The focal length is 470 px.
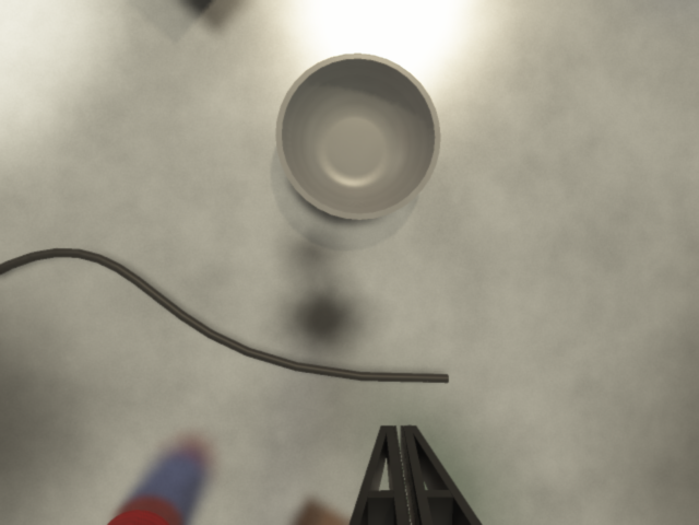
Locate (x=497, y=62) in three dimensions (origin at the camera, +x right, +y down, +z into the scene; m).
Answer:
(0.085, -0.114, 0.272)

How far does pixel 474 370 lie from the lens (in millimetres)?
275

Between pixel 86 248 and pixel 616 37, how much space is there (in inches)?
12.75

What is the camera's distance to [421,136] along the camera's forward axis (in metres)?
0.253

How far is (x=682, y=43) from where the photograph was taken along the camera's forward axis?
0.918 ft

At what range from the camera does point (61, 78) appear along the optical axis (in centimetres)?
25.4

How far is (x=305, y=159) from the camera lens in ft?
0.839

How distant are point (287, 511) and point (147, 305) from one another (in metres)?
0.140

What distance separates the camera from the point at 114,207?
0.257 meters

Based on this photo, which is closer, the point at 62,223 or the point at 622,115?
the point at 62,223

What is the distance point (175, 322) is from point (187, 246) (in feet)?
0.138

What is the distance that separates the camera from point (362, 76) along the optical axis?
0.250 meters

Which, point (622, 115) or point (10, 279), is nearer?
point (10, 279)

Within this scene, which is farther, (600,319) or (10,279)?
(600,319)

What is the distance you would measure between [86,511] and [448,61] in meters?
0.321

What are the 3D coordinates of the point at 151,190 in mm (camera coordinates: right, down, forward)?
(-108, -39, 258)

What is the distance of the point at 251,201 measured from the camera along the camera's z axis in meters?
0.263
